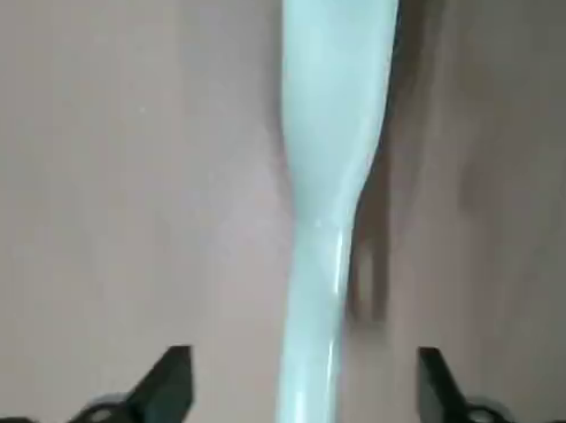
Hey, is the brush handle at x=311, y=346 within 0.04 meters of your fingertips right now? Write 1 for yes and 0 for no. 1
